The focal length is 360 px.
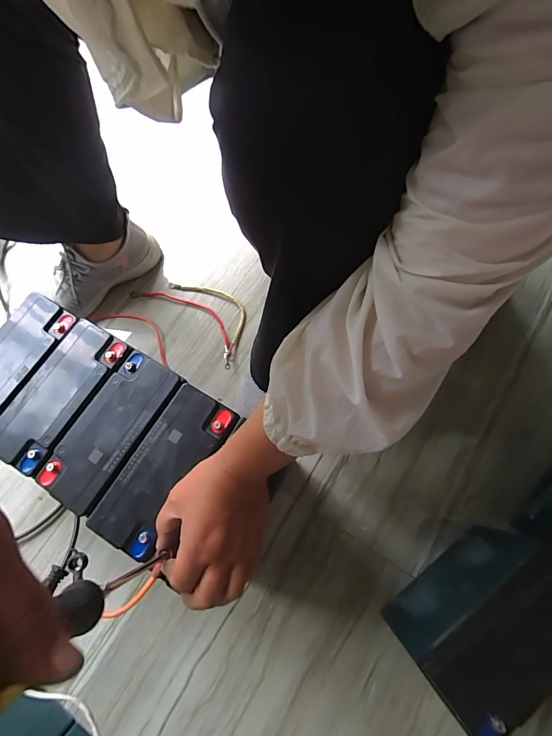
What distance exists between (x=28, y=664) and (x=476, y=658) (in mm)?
393

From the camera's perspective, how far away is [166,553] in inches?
14.34

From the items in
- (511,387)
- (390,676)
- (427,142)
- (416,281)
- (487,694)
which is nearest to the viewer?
(427,142)

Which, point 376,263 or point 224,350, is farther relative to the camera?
point 224,350

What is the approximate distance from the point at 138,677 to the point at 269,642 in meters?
0.182

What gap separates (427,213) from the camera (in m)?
0.176

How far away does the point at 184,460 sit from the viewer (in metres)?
0.395

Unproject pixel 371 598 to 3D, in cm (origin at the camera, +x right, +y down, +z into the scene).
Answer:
(13.5, 32.5, 51.0)

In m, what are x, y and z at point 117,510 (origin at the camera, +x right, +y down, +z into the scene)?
(-0.167, 0.150, 0.381)

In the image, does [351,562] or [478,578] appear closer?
[478,578]

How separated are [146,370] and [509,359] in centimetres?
60.0

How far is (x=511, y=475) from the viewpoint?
1.885 feet

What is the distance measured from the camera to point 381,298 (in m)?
0.213

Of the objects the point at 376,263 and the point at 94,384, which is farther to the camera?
the point at 94,384

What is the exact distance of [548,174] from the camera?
0.488 ft

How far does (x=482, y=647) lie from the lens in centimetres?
34.5

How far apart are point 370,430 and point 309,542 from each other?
14.13 inches

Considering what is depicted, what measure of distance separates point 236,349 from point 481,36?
52.3 cm

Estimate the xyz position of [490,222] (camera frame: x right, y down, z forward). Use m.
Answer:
(0.098, -0.066, 0.165)

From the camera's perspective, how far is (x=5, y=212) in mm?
449

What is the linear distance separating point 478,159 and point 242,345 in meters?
0.505

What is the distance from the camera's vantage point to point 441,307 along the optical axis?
0.201 metres

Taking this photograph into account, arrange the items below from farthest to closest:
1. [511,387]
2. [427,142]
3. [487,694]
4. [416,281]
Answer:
[511,387] → [487,694] → [416,281] → [427,142]
